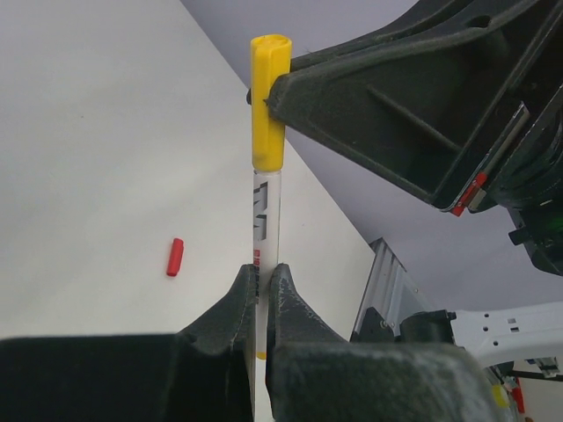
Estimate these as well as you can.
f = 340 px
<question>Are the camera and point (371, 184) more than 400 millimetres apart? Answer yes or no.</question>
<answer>yes</answer>
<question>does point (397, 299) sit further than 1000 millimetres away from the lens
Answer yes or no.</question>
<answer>no</answer>
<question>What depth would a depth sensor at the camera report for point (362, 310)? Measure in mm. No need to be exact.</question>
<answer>approximately 584 millimetres</answer>
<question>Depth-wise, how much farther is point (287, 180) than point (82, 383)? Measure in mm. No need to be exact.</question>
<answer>approximately 570 millimetres</answer>
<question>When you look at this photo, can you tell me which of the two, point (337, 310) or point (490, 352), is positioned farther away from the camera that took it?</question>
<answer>point (337, 310)</answer>
